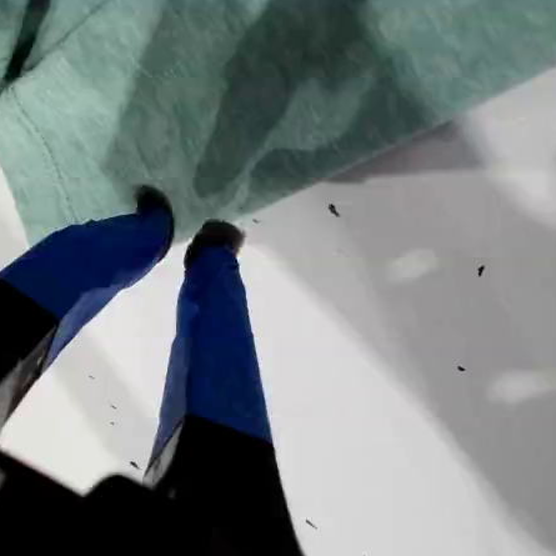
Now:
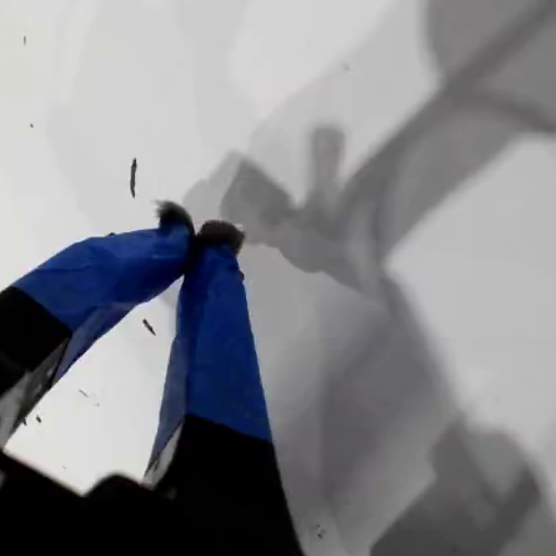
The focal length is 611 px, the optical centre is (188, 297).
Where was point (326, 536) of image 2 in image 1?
out of view
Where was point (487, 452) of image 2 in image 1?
out of view
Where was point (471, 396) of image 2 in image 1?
out of view
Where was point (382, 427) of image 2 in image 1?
out of view
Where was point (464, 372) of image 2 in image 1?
out of view
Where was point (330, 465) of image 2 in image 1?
out of view
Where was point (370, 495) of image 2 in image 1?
out of view
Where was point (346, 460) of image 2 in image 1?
out of view
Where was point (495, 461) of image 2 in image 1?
out of view
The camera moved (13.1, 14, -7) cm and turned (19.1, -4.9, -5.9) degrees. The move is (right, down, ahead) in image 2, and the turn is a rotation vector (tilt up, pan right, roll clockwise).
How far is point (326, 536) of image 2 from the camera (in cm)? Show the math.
Same point in image 1: out of view, so can't triangulate
Depth ≈ 19.7 cm
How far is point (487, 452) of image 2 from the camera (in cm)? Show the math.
Same point in image 1: out of view, so can't triangulate
Depth ≈ 15.7 cm
